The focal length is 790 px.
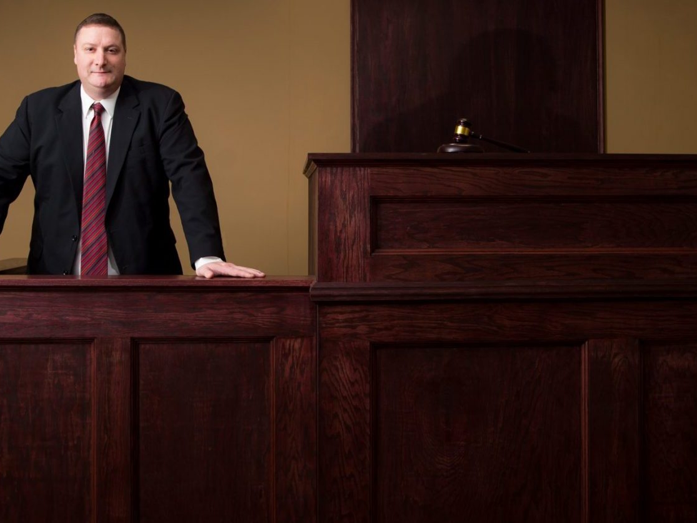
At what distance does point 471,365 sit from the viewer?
1880mm

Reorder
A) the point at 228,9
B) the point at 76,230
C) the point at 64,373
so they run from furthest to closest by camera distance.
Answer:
the point at 228,9, the point at 76,230, the point at 64,373

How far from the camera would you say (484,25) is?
352 cm

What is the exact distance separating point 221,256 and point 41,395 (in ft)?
1.97

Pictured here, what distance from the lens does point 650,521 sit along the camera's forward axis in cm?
190

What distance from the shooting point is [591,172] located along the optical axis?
74.2 inches

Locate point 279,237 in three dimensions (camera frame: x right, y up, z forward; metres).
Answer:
(-0.30, 0.11, 3.44)

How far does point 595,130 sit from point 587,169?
1.83 meters

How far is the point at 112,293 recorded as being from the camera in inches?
71.8

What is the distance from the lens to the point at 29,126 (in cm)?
231

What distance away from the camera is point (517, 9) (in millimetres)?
3542

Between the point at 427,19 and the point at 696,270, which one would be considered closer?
the point at 696,270

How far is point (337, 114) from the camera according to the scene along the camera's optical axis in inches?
135

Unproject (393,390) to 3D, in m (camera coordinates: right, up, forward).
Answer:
(0.11, -0.30, 1.87)

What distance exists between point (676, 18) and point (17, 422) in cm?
322

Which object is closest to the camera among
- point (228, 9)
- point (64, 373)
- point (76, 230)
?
point (64, 373)

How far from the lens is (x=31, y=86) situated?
10.9 ft

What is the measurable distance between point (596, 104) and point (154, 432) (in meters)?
2.59

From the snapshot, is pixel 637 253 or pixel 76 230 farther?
pixel 76 230

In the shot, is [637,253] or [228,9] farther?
[228,9]

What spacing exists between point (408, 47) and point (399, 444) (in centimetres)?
213

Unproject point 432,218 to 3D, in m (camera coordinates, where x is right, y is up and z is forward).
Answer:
(0.20, 0.10, 1.87)

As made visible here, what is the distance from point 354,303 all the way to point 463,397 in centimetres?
34
